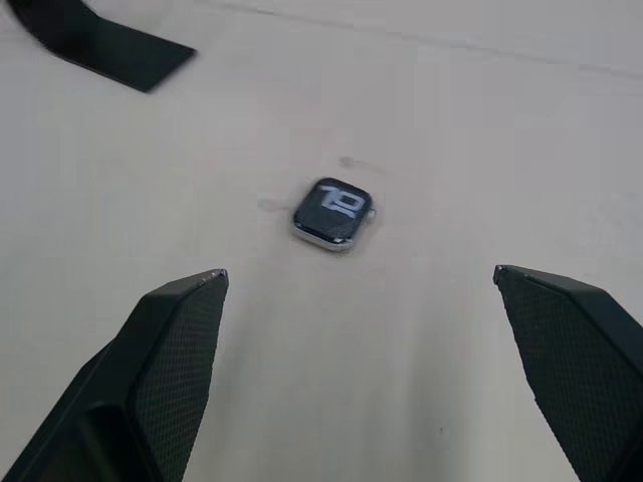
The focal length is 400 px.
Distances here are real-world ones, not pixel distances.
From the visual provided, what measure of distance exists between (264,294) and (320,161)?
0.09 metres

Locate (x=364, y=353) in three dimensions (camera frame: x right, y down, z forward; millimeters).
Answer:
(17, 44, 158)

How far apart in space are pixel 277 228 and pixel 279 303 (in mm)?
41

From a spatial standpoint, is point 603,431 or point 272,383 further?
point 272,383

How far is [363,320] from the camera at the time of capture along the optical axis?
166 millimetres

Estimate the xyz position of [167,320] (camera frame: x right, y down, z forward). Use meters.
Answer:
(-0.027, 0.013, 0.068)

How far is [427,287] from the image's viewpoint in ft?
0.57

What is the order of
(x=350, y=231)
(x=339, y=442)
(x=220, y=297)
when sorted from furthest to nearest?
(x=350, y=231), (x=339, y=442), (x=220, y=297)

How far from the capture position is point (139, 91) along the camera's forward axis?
25.2 cm

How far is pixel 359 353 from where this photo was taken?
15.8cm

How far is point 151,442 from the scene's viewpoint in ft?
0.20

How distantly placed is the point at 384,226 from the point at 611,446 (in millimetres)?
139

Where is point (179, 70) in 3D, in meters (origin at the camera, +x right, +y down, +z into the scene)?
(-0.098, -0.118, 0.264)

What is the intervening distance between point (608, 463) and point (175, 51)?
0.31m

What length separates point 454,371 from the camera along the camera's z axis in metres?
0.15

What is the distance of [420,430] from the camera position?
0.14 metres

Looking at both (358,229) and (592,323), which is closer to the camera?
(592,323)

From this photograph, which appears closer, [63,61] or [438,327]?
[438,327]

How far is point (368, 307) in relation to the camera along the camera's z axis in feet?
0.56

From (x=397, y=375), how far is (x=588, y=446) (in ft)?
0.29

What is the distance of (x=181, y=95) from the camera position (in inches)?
9.83

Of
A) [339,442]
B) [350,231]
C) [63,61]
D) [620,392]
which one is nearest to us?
[620,392]
